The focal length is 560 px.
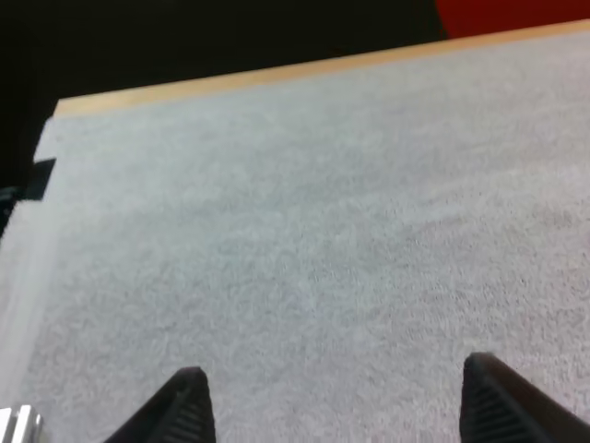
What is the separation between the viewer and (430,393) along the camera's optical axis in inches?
13.85

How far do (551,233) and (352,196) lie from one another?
0.542ft

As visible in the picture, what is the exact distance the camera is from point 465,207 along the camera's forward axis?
1.564 feet

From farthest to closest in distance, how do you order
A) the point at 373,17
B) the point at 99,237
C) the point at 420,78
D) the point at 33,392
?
the point at 373,17
the point at 420,78
the point at 99,237
the point at 33,392

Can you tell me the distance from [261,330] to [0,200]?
325 mm

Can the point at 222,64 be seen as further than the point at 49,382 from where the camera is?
Yes

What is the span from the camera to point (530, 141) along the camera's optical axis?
1.756 ft

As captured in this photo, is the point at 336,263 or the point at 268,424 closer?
the point at 268,424

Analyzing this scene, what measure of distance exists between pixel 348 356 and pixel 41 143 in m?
0.436

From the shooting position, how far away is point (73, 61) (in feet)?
3.135

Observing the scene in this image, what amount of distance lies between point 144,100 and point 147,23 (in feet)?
1.055

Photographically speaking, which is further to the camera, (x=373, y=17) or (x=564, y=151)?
(x=373, y=17)

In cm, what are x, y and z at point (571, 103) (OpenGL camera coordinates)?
(26.8, 13.0, -57.5)

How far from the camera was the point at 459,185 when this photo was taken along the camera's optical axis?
49.7cm

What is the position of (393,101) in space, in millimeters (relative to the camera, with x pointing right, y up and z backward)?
(95, 142, -615)

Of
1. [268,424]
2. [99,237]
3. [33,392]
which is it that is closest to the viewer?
[268,424]

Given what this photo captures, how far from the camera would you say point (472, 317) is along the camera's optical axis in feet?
1.285

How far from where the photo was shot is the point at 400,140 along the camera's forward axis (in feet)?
1.832

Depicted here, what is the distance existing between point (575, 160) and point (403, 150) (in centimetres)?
15.3

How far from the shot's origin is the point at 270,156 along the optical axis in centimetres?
56.2

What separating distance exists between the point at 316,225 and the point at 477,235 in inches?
5.16

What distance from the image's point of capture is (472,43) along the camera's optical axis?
69.4 centimetres

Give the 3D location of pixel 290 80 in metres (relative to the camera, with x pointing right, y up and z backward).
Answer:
(-0.019, 0.180, -0.673)
